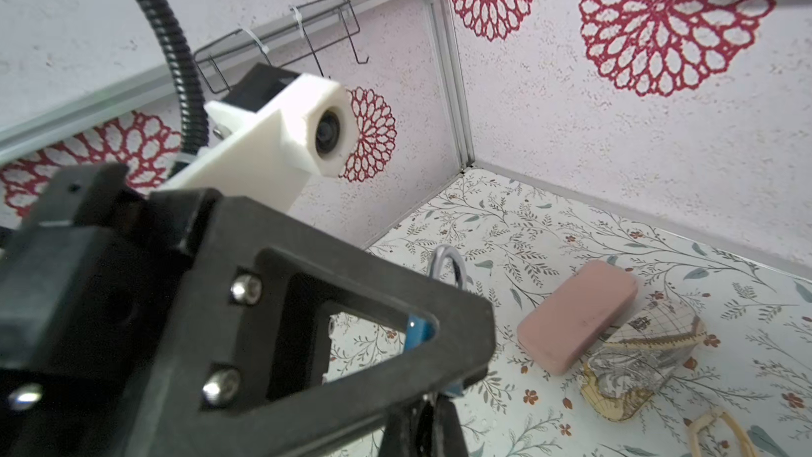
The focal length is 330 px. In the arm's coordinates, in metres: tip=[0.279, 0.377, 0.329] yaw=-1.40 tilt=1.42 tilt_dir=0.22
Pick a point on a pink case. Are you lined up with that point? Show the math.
Pink case: at (577, 312)
Spot straight below the gripper: (420, 421)
Error right in the image ≈ 0.123 m
Error up in the image ≈ 0.231 m
Image right, in the arm's axes = (cos(yaw), sin(yaw)) = (cos(-1.40), sin(-1.40)) = (0.170, -0.985)
Image up, in the arm's axes = (-sin(yaw), cos(yaw)) = (0.985, 0.170)
Move = error right * image right + error up * image up = 0.123 * (0.170, -0.985) + 0.231 * (0.985, 0.170) = (0.248, -0.082) m
New position = tip + move = (0.279, 0.377) + (0.248, -0.082) = (0.527, 0.295) m
Length of the move = sqrt(0.248^2 + (-0.082)^2) = 0.261 m
Lined up (within 0.02 m)? 0.261 >= 0.02, so no
